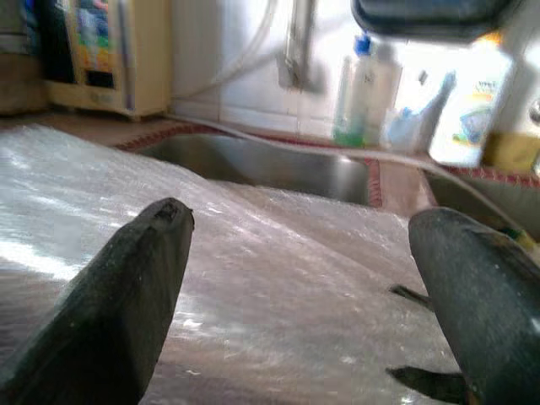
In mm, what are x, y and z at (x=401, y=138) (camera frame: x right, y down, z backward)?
(255, -111, -639)

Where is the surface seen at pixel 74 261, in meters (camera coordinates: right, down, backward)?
(-0.143, 0.049, -0.249)

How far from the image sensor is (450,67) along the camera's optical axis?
0.575 metres

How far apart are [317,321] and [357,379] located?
1.52 inches

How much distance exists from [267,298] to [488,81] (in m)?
0.560

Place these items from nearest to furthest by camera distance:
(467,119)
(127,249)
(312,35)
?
1. (127,249)
2. (467,119)
3. (312,35)

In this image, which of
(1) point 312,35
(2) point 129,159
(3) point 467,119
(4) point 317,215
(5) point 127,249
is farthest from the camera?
(1) point 312,35

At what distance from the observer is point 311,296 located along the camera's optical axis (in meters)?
0.226

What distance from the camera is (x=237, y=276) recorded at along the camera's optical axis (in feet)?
0.788

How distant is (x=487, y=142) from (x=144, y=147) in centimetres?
63.9

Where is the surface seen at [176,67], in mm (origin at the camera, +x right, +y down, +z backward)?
(-211, -300, -783)

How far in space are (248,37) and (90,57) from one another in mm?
317

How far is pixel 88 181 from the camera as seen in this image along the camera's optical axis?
0.340 metres

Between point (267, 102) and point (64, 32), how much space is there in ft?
1.371

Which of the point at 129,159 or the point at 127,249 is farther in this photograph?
the point at 129,159

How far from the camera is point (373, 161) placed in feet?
2.006

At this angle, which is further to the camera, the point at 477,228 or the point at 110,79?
the point at 110,79

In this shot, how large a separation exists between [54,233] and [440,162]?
0.623 metres

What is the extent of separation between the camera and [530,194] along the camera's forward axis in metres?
0.578

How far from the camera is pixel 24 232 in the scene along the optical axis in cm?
27.3

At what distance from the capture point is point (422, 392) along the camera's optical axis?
0.596ft

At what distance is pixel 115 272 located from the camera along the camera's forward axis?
6.3cm

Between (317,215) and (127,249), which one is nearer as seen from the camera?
(127,249)
